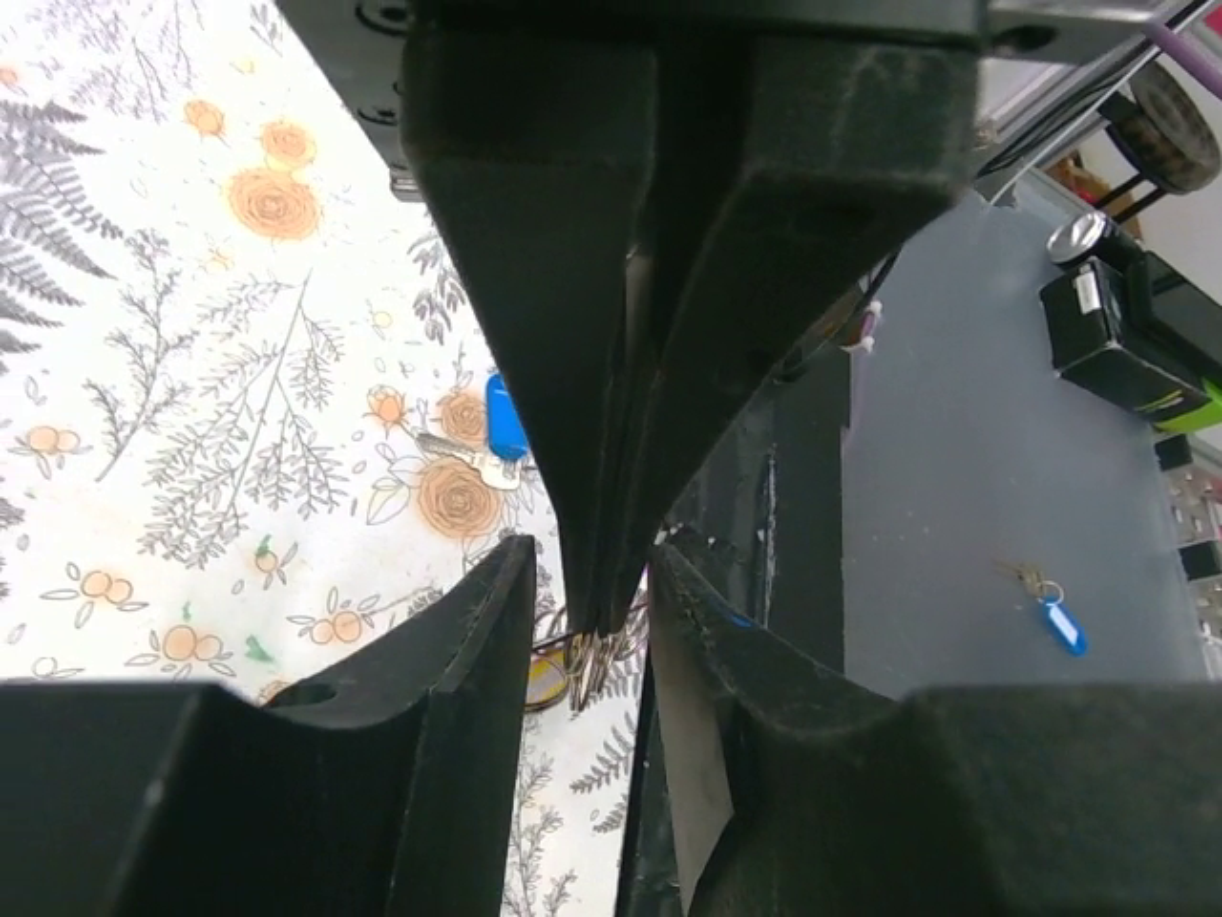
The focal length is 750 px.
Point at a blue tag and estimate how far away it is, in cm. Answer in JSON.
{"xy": [1062, 625], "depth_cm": 51.9}
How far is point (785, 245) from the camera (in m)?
0.076
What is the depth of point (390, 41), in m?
0.068
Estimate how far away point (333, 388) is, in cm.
34.4
